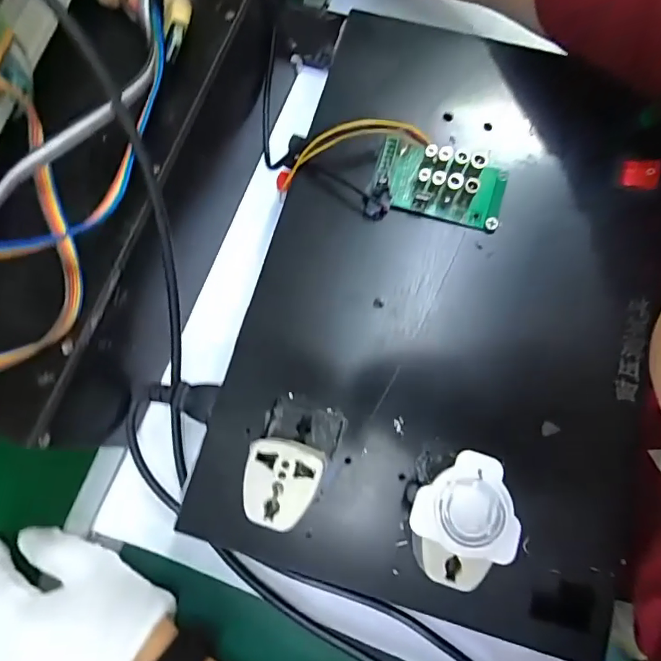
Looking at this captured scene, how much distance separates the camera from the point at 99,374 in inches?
11.68

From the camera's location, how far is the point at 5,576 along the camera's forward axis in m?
0.267

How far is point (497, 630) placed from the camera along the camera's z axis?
24.2 cm

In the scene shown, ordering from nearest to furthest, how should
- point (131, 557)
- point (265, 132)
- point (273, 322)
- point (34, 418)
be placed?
point (34, 418)
point (131, 557)
point (265, 132)
point (273, 322)

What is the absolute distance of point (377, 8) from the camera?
0.391 m

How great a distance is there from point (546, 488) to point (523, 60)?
11.91 inches

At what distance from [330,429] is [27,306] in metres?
0.198

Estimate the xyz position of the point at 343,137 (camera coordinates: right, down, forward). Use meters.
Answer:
(0.007, -0.113, 0.281)

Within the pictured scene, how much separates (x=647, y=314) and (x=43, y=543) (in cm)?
38.1

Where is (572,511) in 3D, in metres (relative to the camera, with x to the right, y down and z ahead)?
(0.178, 0.134, 0.355)

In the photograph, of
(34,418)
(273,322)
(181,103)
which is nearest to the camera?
(34,418)

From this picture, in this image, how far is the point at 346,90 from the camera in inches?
12.55

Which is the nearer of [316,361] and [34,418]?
[34,418]

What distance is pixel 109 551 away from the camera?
0.954 ft

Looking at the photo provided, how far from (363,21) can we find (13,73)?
8.16 inches

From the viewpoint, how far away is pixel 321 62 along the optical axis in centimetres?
37.4

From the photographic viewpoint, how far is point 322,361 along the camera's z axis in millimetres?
595

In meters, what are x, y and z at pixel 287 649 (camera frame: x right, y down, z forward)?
(-0.026, 0.195, 0.294)

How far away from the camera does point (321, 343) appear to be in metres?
0.590

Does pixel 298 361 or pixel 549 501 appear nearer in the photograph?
pixel 549 501

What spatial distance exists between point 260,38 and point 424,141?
0.138 m

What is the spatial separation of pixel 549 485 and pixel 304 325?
318mm
